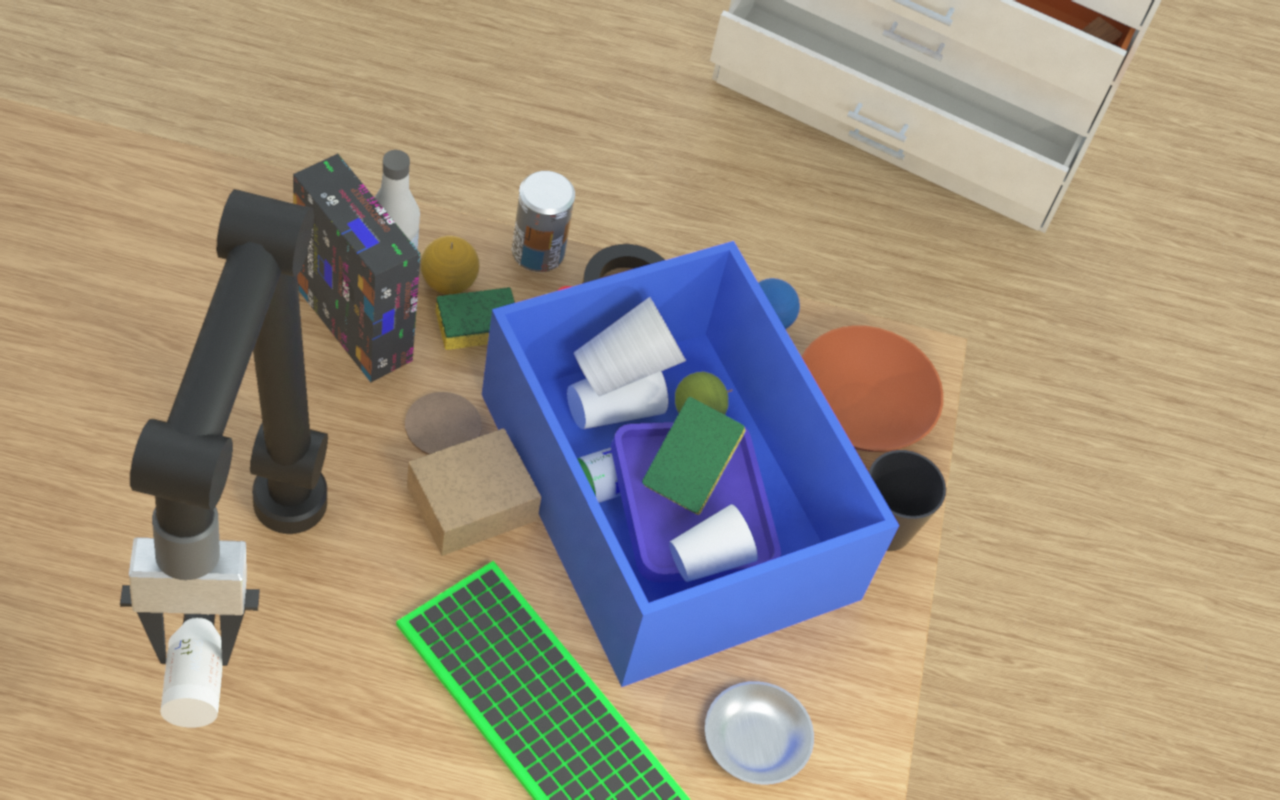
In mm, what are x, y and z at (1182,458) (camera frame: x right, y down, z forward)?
(888, 96, 3197)

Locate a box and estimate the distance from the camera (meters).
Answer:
(358, 268), 2.129 meters

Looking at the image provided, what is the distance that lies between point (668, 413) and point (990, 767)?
2.916 feet

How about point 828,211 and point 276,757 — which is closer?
point 276,757

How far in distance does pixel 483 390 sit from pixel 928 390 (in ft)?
1.74

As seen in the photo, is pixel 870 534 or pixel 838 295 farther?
pixel 838 295

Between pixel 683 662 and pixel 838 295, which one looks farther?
pixel 838 295

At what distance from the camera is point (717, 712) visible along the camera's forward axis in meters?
2.08

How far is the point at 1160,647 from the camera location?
2.99m

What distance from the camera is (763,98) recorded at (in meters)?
3.48

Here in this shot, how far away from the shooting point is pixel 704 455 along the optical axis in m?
2.14

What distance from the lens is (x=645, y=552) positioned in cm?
210.5

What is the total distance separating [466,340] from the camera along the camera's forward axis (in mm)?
2302

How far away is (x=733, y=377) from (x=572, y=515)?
1.119 feet

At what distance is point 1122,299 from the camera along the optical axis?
336.6cm

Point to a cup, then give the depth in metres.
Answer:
(629, 350), 2.167 metres

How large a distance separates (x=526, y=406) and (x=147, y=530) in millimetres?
434

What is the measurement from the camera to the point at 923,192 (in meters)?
3.44

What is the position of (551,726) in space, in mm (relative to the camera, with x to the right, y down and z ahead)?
(-93, 342, 2046)
